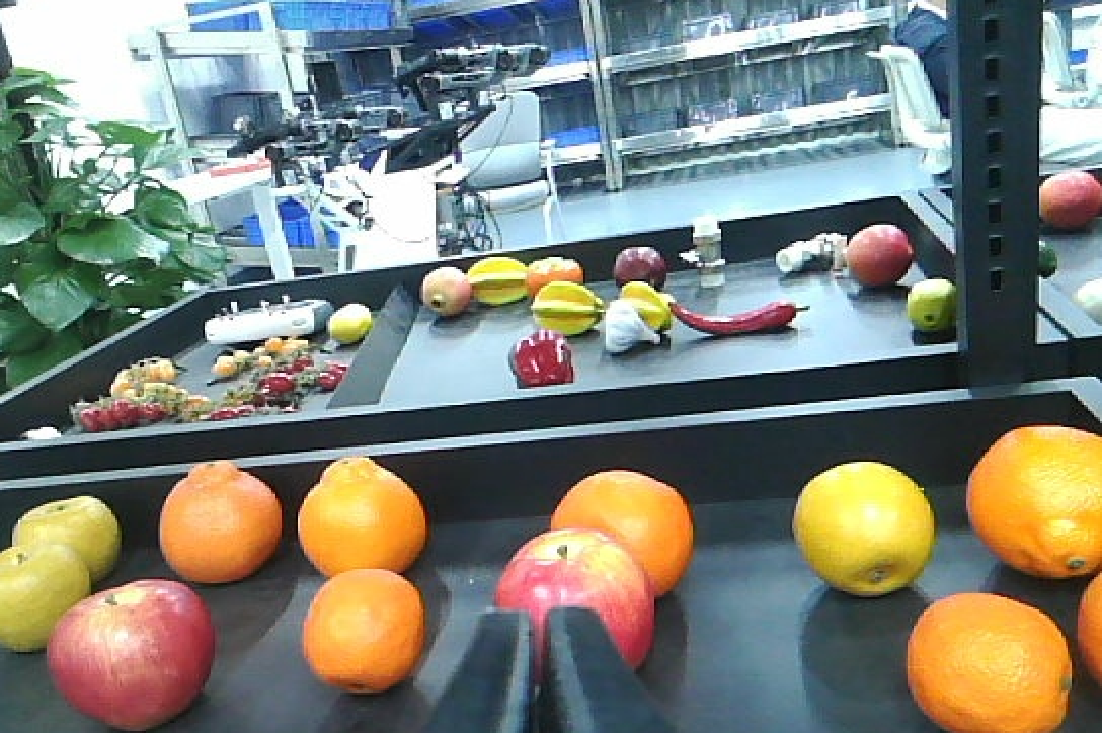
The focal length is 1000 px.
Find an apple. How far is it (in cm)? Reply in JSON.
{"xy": [132, 650], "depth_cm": 60.5}
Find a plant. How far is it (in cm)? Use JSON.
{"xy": [11, 189], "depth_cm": 234.8}
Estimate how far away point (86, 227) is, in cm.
228.9
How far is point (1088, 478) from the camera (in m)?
0.588
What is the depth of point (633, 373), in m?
1.133
